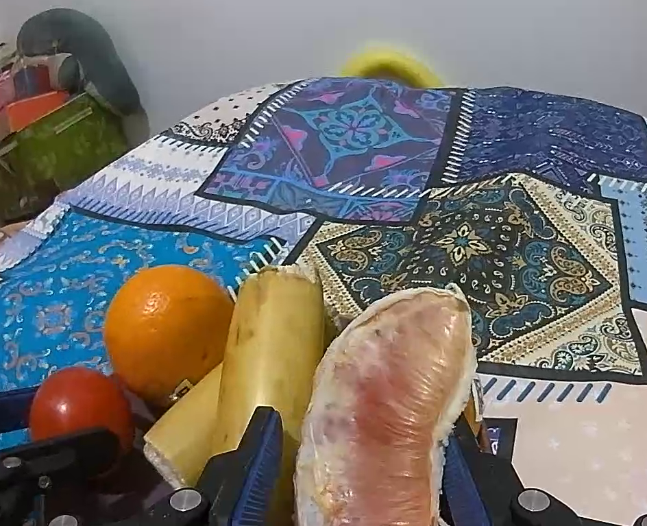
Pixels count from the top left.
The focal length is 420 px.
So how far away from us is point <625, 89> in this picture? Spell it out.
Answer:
Eight hundred ninety-four millimetres.
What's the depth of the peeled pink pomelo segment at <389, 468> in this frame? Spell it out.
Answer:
Ninety-four millimetres.
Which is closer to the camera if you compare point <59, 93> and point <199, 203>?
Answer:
Point <199, 203>.
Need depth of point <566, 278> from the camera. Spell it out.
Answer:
Two hundred forty-two millimetres.
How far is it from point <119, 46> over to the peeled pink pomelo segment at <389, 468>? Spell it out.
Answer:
One thousand six hundred twenty-seven millimetres.
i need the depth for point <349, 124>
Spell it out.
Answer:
Four hundred twenty-nine millimetres.
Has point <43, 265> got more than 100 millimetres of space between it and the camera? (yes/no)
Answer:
Yes.
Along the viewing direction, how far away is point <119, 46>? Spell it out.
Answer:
One thousand two hundred sixty-one millimetres.
